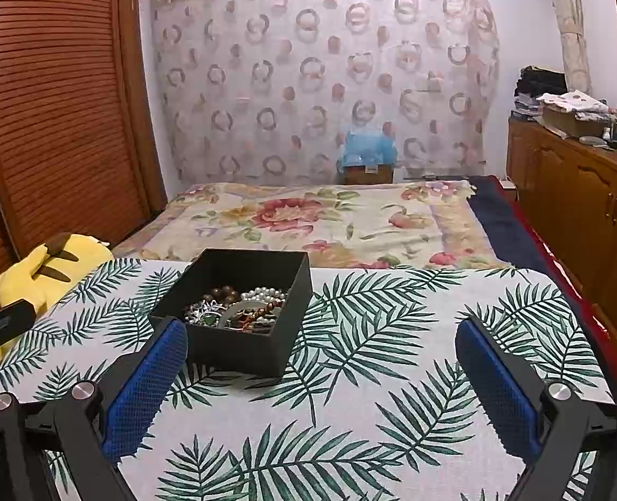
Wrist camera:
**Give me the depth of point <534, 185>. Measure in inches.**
I'd estimate 62.8 inches.

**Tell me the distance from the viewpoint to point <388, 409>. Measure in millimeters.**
It's roughly 239 millimeters from the lens.

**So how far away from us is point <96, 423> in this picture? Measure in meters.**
Its depth is about 0.059 meters.

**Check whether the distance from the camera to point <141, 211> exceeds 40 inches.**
Yes

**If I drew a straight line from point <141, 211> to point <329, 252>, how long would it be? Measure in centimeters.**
91.0 centimeters or so.

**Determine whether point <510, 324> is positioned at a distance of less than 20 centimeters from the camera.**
No

